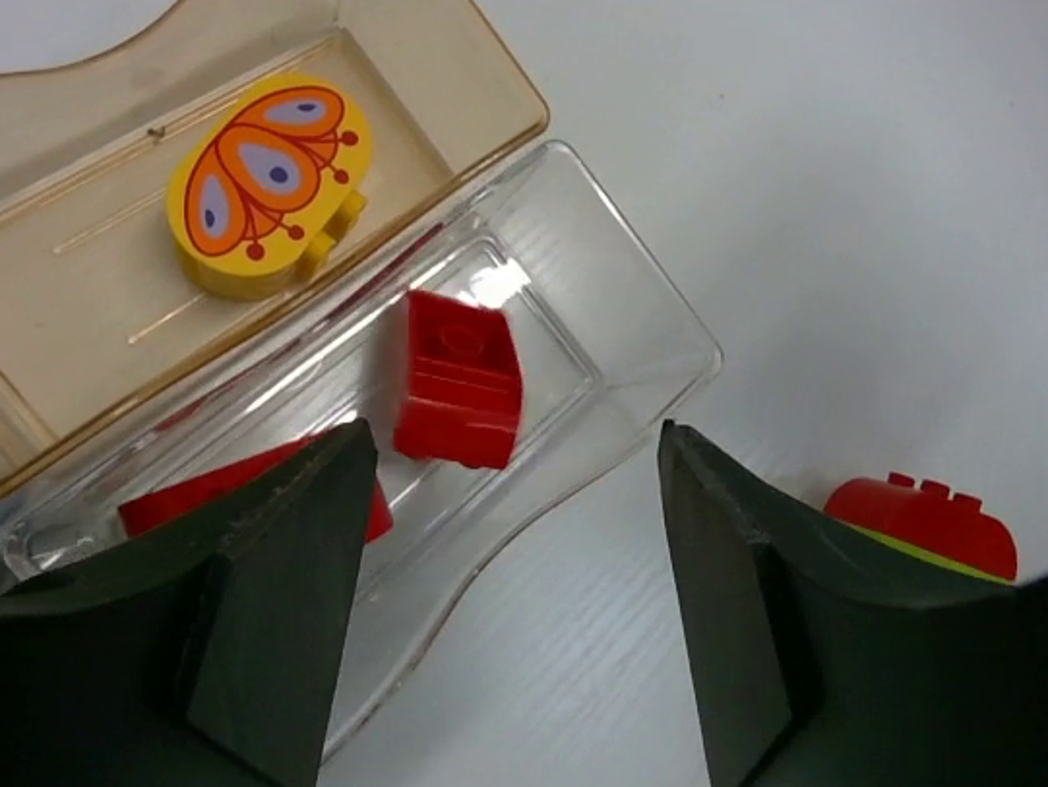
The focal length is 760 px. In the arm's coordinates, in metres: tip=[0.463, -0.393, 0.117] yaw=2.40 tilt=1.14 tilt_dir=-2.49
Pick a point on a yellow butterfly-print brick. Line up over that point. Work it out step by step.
Yellow butterfly-print brick: at (270, 188)
Where the gripper would land: (442, 464)
Gap right in the picture ≈ -0.049 m
Gap up in the picture ≈ 0.072 m
Picture right, in the arm's axes = (cos(yaw), sin(yaw)) = (cos(2.40), sin(2.40)) = (-0.737, 0.675)
Picture up, in the arm's axes = (-sin(yaw), cos(yaw)) = (-0.675, -0.737)
Move = gap right · picture right + gap up · picture up = -0.049 · (-0.737, 0.675) + 0.072 · (-0.675, -0.737) = (-0.012, -0.086) m
Goal = tip + move = (0.463, -0.393) + (-0.012, -0.086) = (0.451, -0.479) m
Length of the move = √((-0.012)² + (-0.086)²) = 0.087 m
Lined up before moving (within 0.02 m)? 0.087 ≥ 0.02, so no
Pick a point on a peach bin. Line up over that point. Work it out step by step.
Peach bin: at (483, 53)
Where the gripper would land: (442, 464)
Gap right in the picture ≈ 0.019 m
Gap up in the picture ≈ 0.149 m
Picture right, in the arm's axes = (cos(yaw), sin(yaw)) = (cos(2.40), sin(2.40)) = (-0.737, 0.675)
Picture up, in the arm's axes = (-sin(yaw), cos(yaw)) = (-0.675, -0.737)
Move = gap right · picture right + gap up · picture up = 0.019 · (-0.737, 0.675) + 0.149 · (-0.675, -0.737) = (-0.115, -0.097) m
Goal = tip + move = (0.463, -0.393) + (-0.115, -0.097) = (0.348, -0.490) m
Length of the move = √((-0.115)² + (-0.097)²) = 0.150 m
Lined up before moving (within 0.02 m)? 0.150 ≥ 0.02, so no
